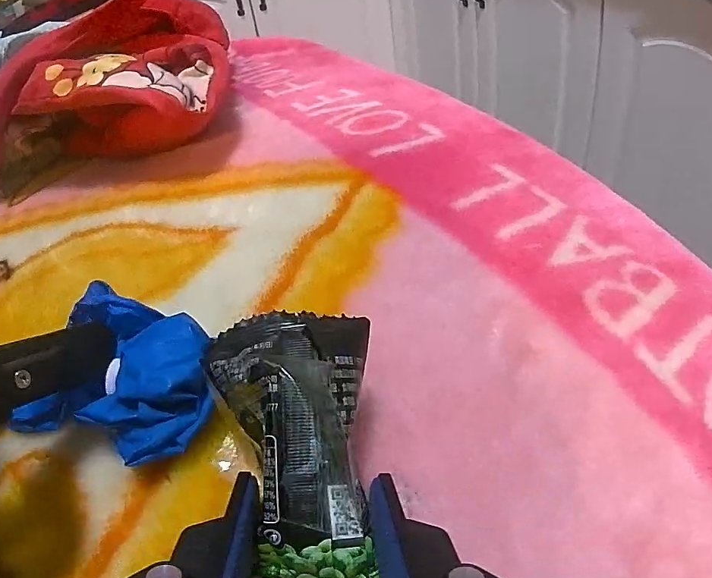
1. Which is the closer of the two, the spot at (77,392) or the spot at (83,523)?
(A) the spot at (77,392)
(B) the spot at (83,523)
B
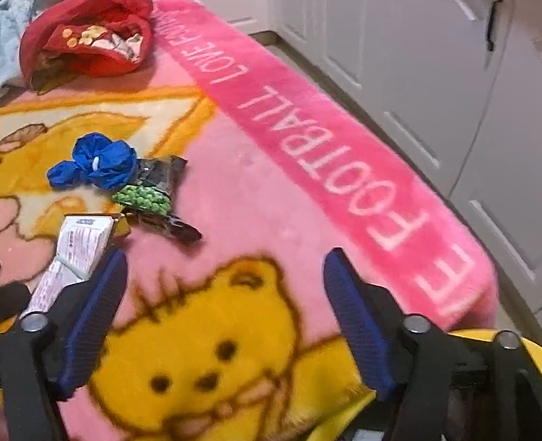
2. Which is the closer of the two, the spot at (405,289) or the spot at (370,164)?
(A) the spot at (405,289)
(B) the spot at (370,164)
A
